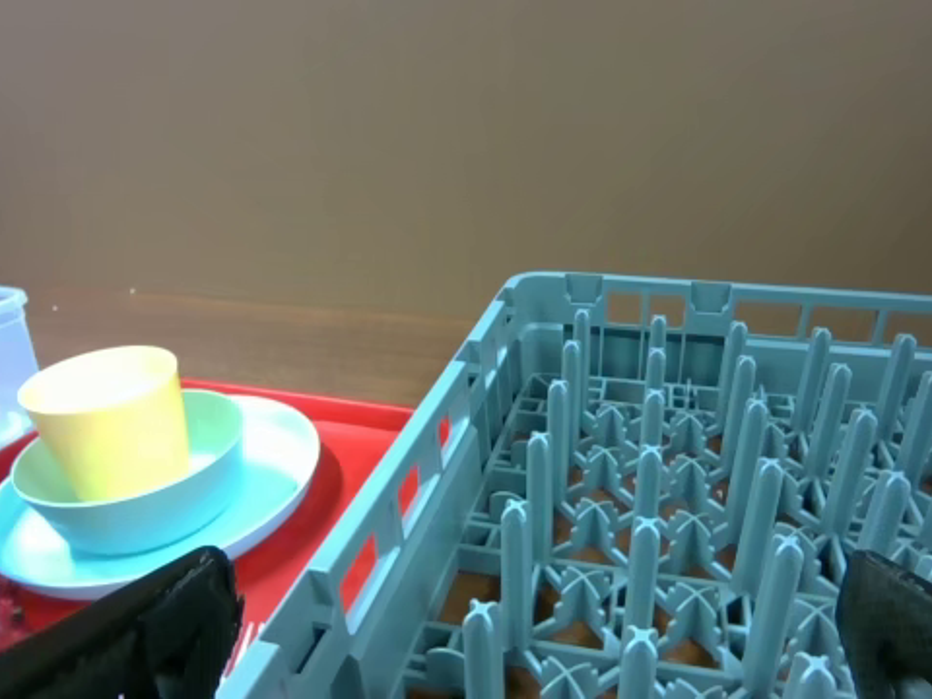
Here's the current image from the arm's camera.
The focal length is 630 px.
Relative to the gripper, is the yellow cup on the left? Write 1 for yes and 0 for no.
1
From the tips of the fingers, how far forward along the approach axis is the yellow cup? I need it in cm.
21.9
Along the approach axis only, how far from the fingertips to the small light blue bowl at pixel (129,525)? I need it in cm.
17.9
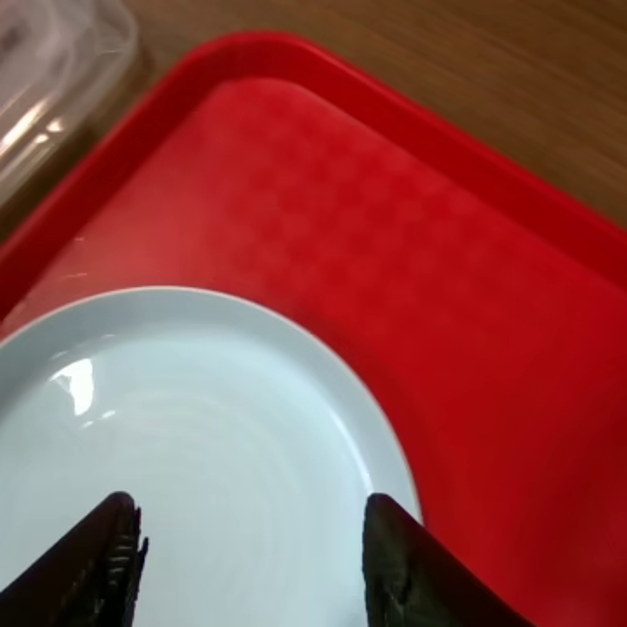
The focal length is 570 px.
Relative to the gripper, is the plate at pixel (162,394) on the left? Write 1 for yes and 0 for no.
1
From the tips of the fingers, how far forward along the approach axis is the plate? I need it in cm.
11.9
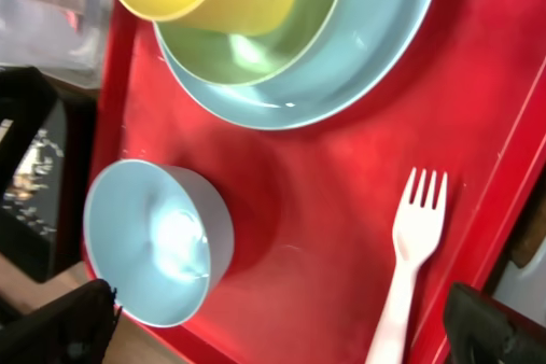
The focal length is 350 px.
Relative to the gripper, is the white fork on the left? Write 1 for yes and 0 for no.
0
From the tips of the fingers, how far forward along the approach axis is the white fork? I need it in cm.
9.5
